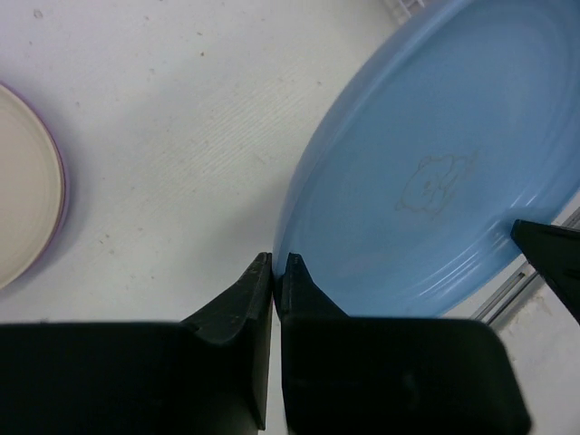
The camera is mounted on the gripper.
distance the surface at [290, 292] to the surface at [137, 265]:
11.5 inches.
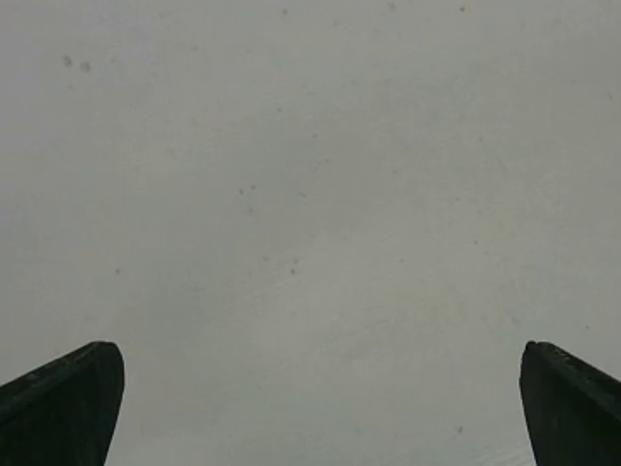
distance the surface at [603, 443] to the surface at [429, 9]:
16.6 inches.
